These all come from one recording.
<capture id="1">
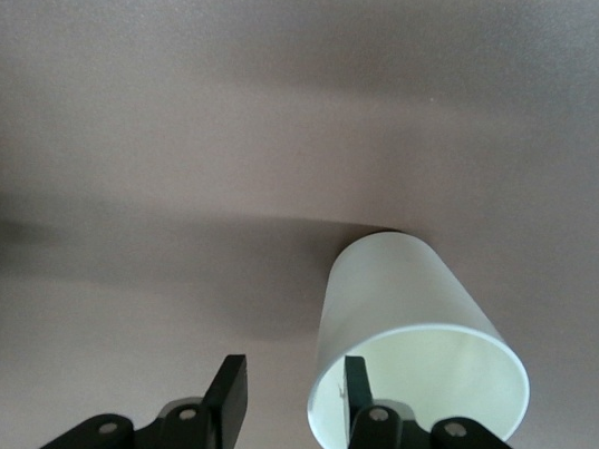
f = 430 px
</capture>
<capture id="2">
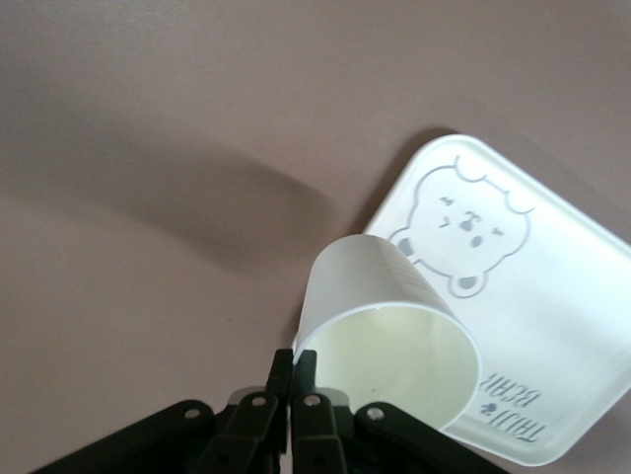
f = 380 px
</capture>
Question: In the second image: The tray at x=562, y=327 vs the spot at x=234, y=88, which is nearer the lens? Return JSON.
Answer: {"estimate": "spot at x=234, y=88"}

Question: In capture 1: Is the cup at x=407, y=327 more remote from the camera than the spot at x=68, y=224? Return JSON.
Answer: {"estimate": false}

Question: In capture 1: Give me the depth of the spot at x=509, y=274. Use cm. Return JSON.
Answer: {"estimate_cm": 22}

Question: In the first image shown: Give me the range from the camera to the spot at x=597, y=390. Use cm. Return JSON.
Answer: {"estimate_cm": 25}

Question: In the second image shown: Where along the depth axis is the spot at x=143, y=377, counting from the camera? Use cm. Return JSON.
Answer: {"estimate_cm": 30}

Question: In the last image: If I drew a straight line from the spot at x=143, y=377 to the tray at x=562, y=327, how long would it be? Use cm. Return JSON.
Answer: {"estimate_cm": 36}

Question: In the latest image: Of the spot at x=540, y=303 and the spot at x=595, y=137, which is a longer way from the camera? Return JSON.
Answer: {"estimate": "spot at x=540, y=303"}

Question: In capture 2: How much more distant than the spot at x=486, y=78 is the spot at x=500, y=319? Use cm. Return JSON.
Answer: {"estimate_cm": 7}

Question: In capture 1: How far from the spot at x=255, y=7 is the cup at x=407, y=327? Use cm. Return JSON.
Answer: {"estimate_cm": 13}

